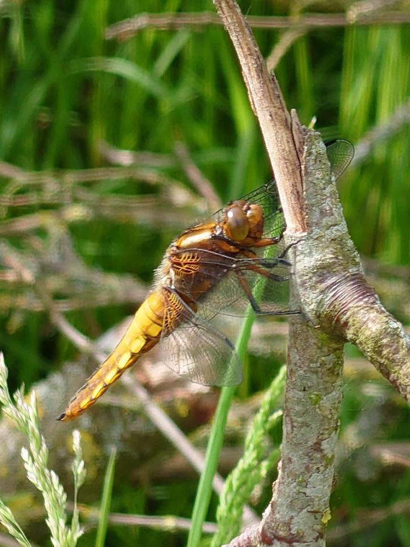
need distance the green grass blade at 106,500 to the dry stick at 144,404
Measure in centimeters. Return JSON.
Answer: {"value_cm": 9}
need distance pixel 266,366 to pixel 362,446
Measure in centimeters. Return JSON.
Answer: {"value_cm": 5}
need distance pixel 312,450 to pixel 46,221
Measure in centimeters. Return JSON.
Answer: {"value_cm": 17}
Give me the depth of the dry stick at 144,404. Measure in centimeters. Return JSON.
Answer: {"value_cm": 25}
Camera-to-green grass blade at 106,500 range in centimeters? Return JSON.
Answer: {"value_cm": 16}
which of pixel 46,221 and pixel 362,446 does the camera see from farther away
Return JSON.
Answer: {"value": "pixel 46,221"}
